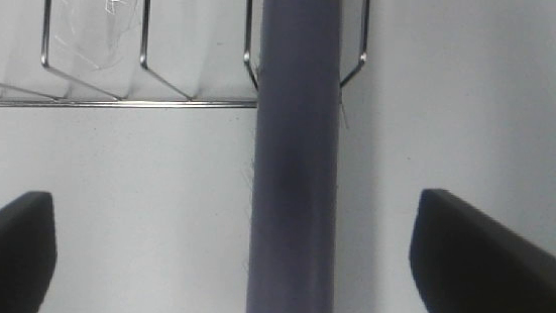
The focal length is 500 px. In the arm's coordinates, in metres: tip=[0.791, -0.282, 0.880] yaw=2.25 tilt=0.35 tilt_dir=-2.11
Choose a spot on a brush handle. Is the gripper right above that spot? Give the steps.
Brush handle: at (299, 72)
Where the gripper would land: (248, 186)
Gap right in the image ~ 0.016 m
Gap up in the image ~ 0.037 m
Image right, in the arm's axes = (cos(yaw), sin(yaw)) = (cos(2.25), sin(2.25)) = (-0.628, 0.778)
Image up, in the arm's axes = (-sin(yaw), cos(yaw)) = (-0.778, -0.628)
Move = gap right * image right + gap up * image up = 0.016 * (-0.628, 0.778) + 0.037 * (-0.778, -0.628) = (-0.039, -0.011) m
New position = tip + move = (0.791, -0.282) + (-0.039, -0.011) = (0.752, -0.293) m
Distance to move = sqrt((-0.039)**2 + (-0.011)**2) = 0.041 m
Lined up (within 0.02 m)? 0.041 >= 0.02, so no
